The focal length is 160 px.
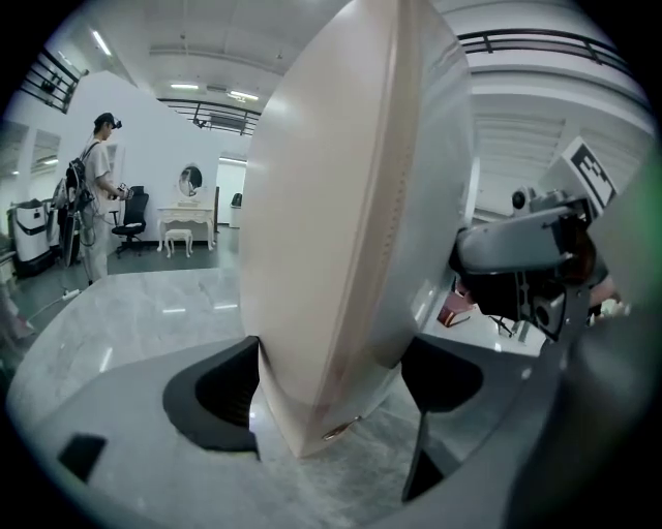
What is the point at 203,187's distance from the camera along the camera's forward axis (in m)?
2.363

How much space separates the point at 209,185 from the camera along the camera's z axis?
242.8cm

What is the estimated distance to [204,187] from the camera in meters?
2.376

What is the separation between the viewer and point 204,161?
2.246m
